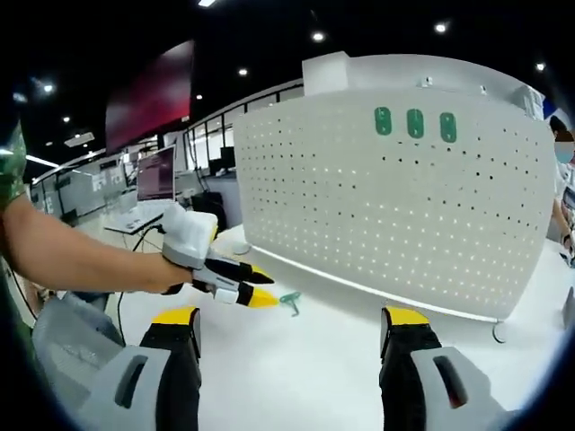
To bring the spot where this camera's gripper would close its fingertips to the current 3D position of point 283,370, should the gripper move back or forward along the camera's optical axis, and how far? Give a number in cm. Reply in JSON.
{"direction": "forward", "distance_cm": 7.9}

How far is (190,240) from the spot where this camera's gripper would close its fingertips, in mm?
162

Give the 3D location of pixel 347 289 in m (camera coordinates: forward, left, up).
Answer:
(0.362, -0.116, -0.138)

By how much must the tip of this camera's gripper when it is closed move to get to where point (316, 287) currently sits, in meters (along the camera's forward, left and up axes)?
(0.250, -0.043, -0.080)

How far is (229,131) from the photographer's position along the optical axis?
473.7 cm

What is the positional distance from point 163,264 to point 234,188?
2.222 meters

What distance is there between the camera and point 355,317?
0.291 metres

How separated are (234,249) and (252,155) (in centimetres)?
27.8

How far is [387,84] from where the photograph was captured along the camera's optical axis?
6.013 feet

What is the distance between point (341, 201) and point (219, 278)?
23.6 centimetres

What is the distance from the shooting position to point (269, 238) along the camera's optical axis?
19.16 inches

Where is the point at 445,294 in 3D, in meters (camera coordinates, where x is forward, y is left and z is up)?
(0.241, -0.280, -0.131)

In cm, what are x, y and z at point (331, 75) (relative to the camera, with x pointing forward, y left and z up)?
(202.2, -56.5, 204.2)

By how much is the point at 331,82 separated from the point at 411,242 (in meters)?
2.700

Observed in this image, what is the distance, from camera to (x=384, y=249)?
30.1 cm

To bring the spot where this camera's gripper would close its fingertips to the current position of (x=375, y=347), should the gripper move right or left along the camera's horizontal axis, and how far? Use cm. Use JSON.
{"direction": "right", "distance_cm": 11.9}

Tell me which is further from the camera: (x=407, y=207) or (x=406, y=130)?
(x=407, y=207)

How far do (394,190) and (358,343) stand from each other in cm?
24.4

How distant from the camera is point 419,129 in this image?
20.3 centimetres

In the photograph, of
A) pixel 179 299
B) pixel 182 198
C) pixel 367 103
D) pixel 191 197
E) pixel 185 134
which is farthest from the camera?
pixel 185 134

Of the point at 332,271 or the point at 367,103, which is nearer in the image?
the point at 367,103

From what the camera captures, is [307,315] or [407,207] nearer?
[407,207]

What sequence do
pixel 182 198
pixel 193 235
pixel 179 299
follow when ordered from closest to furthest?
pixel 193 235 → pixel 179 299 → pixel 182 198

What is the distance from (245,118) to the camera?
0.403 metres

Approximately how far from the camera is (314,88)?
2.241 metres

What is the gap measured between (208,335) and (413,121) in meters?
0.468

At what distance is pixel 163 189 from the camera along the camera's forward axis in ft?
2.190
